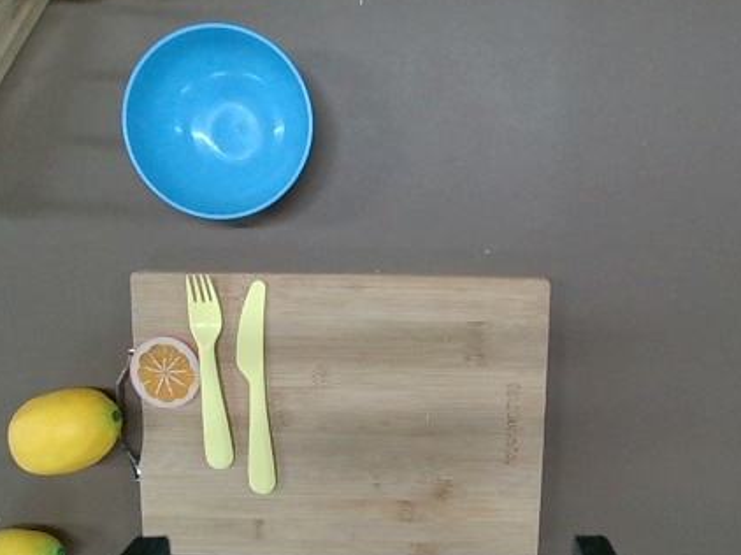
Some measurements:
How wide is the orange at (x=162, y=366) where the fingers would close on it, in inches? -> ~2.2 inches.
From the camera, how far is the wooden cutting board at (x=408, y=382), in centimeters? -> ~54.4 centimeters.
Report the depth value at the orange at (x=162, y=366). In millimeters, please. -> ~538 millimeters.
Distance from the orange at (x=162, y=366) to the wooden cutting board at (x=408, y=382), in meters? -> ~0.195 meters.
